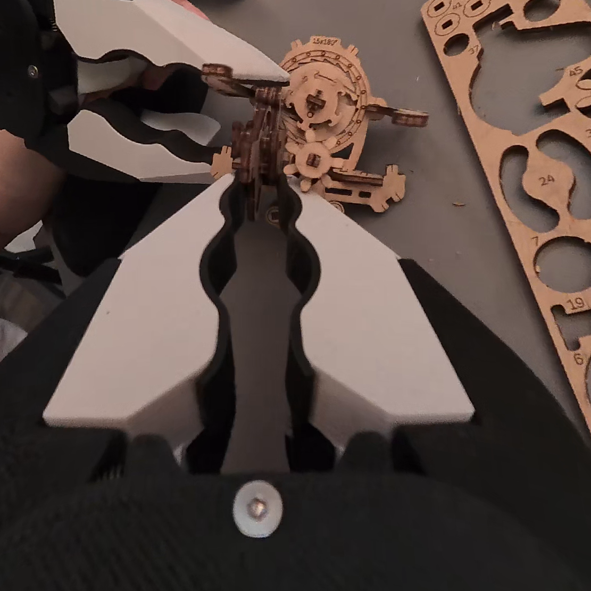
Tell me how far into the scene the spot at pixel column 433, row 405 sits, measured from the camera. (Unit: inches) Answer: 2.8 in
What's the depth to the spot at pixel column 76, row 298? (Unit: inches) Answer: 3.3 in
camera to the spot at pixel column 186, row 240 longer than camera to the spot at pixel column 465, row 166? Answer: no
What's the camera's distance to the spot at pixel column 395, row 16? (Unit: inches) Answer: 7.3 in
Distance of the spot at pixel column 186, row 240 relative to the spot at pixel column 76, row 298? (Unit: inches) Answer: 1.1 in
